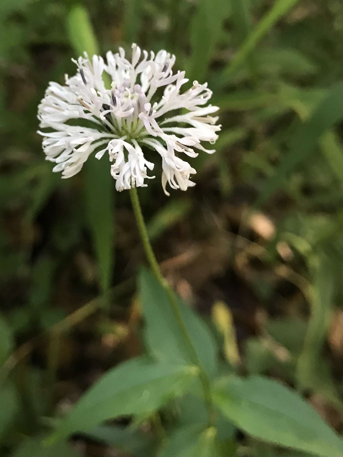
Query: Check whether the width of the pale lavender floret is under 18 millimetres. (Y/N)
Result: N
